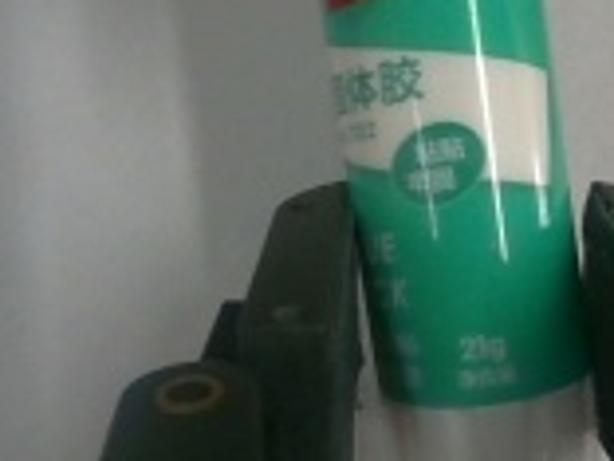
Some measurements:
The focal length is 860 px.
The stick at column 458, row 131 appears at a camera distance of 8 cm.
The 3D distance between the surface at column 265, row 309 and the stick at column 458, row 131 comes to 3 cm.
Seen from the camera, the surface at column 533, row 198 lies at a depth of 8 cm.
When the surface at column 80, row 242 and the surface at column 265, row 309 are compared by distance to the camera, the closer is the surface at column 265, row 309.
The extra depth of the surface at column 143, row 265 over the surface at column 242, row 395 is 6 cm.
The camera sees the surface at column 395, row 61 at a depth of 8 cm.
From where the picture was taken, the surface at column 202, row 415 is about 7 cm away.
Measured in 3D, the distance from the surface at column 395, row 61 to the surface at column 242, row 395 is 4 cm.
